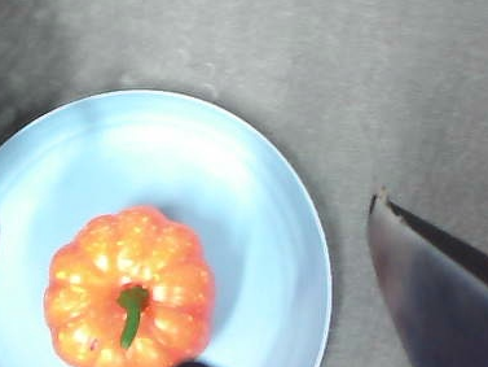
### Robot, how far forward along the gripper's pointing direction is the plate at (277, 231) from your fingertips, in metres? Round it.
0.15 metres

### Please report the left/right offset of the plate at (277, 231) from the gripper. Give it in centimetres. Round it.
5 centimetres right

